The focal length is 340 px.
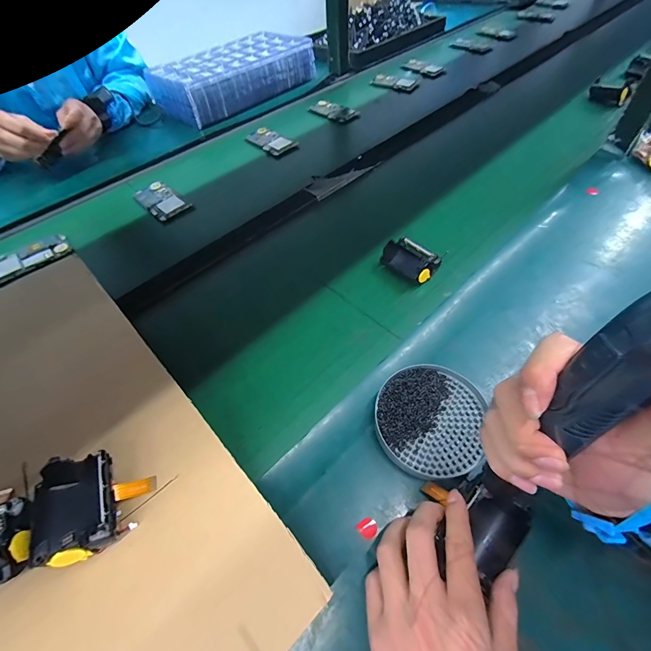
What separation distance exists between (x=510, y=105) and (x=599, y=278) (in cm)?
64.3

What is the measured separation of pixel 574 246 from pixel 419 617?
0.50 meters

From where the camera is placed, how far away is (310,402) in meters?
0.38

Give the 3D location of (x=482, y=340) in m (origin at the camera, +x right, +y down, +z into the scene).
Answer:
(0.190, 0.018, 0.415)

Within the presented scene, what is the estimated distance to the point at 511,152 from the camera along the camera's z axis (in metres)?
0.64

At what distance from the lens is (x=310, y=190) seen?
0.61 meters

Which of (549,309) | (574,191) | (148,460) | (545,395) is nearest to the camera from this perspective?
(545,395)

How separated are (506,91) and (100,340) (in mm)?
1026

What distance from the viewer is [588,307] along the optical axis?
0.44 m

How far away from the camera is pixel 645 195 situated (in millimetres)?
559

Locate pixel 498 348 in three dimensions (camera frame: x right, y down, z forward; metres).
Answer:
(0.206, 0.027, 0.409)

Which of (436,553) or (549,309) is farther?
(549,309)

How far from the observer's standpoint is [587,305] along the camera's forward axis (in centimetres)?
44.0

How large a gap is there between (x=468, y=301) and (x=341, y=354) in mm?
181

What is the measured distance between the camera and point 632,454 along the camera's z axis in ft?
0.60

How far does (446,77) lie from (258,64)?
0.52 m

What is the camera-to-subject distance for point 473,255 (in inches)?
20.18

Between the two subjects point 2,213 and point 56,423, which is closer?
point 56,423

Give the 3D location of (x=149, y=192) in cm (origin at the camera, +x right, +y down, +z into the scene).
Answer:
(-32.8, -24.8, 64.2)

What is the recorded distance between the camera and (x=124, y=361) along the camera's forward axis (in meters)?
0.36

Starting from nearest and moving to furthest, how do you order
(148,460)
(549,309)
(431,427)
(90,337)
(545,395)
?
1. (545,395)
2. (148,460)
3. (431,427)
4. (90,337)
5. (549,309)

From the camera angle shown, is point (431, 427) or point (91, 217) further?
point (91, 217)

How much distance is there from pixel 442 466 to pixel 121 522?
0.907ft
